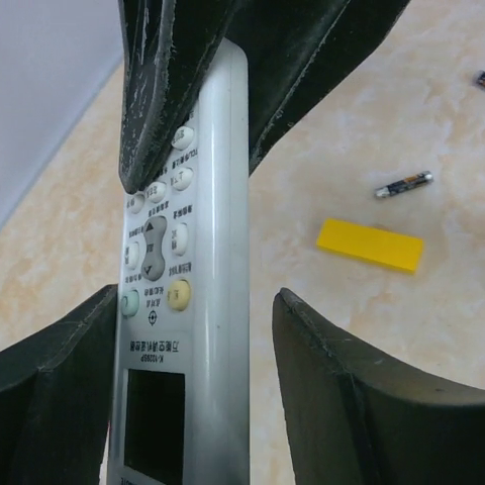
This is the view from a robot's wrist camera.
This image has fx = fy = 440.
Of the remote control and the batteries, the one closer to the gripper's fingertips is the remote control.
